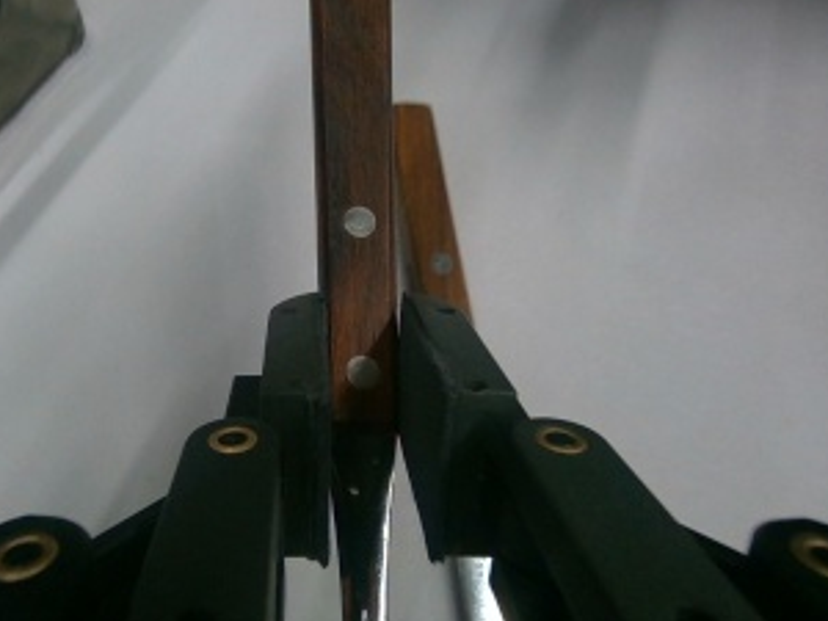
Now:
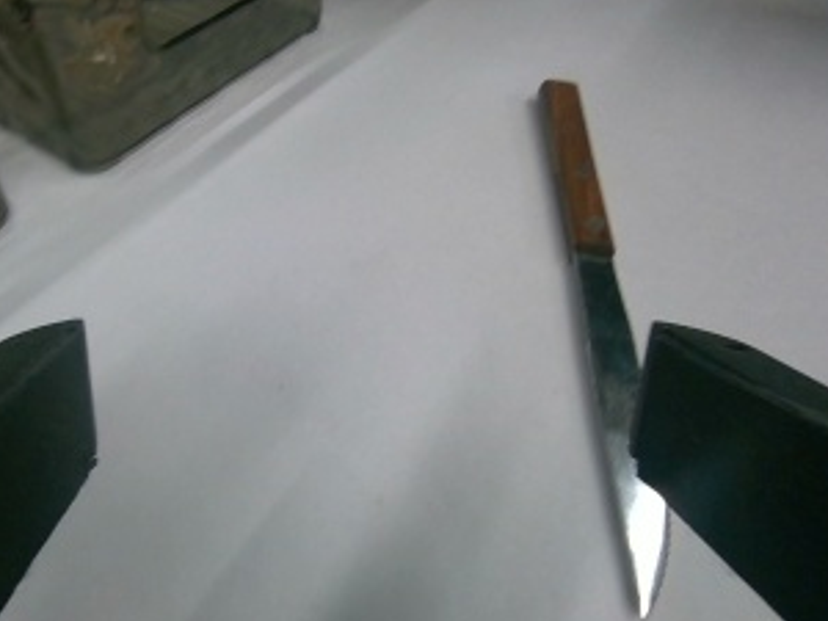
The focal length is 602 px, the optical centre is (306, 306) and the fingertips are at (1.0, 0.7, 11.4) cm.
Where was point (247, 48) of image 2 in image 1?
out of view
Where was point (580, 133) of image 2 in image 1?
[438, 195]
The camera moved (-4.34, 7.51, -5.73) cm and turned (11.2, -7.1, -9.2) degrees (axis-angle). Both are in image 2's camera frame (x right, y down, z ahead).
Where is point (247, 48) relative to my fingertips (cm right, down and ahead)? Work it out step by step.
In image 1: out of view, so can't triangulate
Estimated depth ≈ 24.9 cm
Right of the camera = (x - centre x) * depth / focal length = (247 - 306) * 24.9 / 602 = -2.4 cm
Down from the camera = (y - centre y) * depth / focal length = (48 - 306) * 24.9 / 602 = -10.7 cm
From the fingertips = (right, down, depth) - fingertips = (-2.4, -10.7, 24.9) - (1.0, 0.7, 11.4) = (-3.4, -11.4, 13.5) cm
Would the fingertips close on that exact spot? no
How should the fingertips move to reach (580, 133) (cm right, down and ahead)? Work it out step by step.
In image 1: (438, 195)
Lens distortion: small
With the camera's turn undone = (438, 195) rotated by (-11.2, 7.1, 9.2) degrees = (523, 341)
Disparity in y = 341 - 133 = 208 px
Pixels from centre = 341 - 306 = 35 px
Depth = (focal length * move down - pixels from centre * move ahead) / disparity = (602 * 7.51 - 35 * (-5.73)) / 208 = (4521.02 - (-200.55)) / 208 = 4721.57 / 208 = 22.7 cm
Right of the camera = (x - centre x) * depth / focal length = (580 - 306) * 22.7 / 602 = 10.3 cm
Down from the camera = (y - centre y) * depth / focal length = (133 - 306) * 22.7 / 602 = -6.5 cm
From the fingertips = (right, down, depth) - fingertips = (10.3, -6.5, 22.7) - (1.0, 0.7, 11.4) = (9.3, -7.2, 11.3) cm
Would the fingertips close on that exact spot? no
